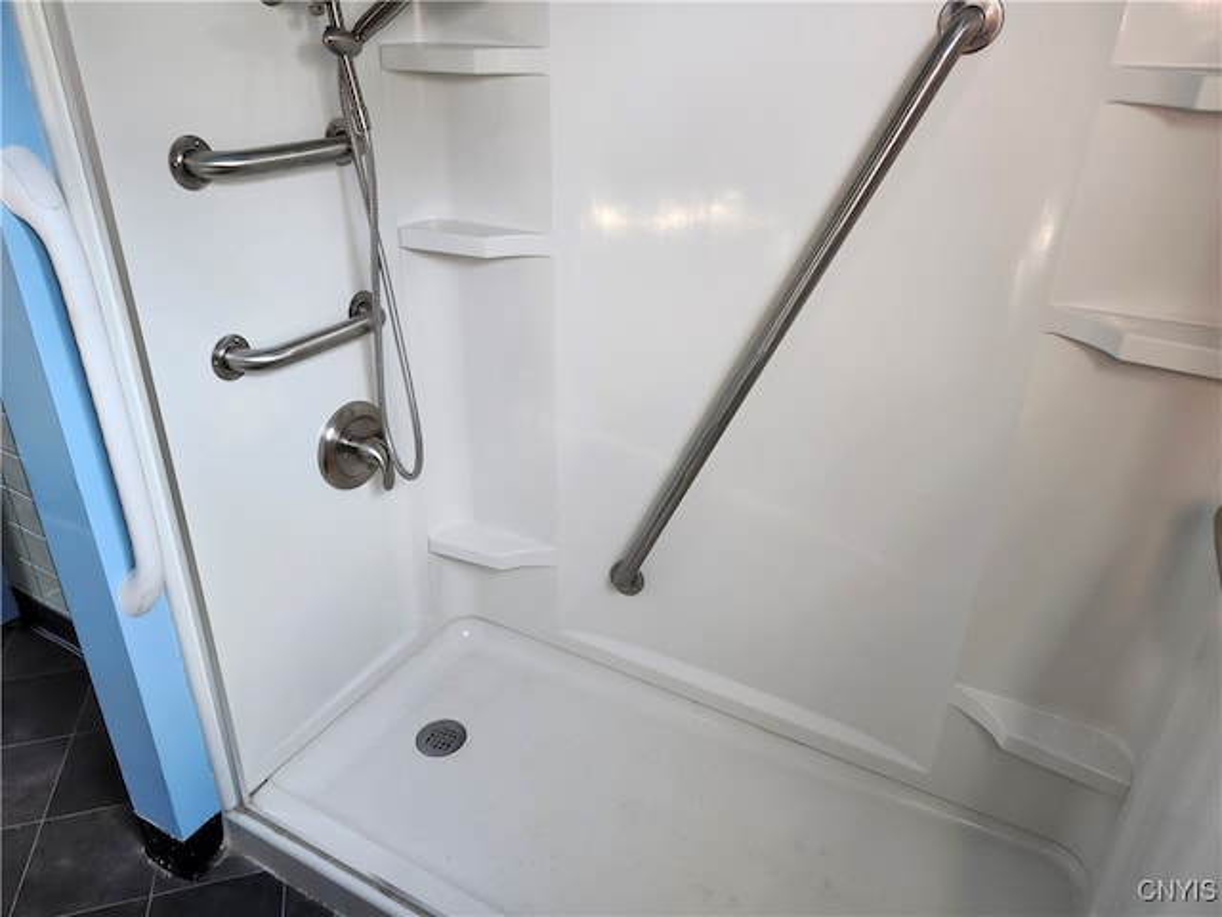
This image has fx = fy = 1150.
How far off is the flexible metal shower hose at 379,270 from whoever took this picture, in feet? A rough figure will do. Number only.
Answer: 7
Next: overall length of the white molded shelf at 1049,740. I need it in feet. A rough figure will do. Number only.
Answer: 1
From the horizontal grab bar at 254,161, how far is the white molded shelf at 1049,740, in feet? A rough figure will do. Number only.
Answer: 5
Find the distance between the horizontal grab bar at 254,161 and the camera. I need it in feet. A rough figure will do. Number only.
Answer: 6
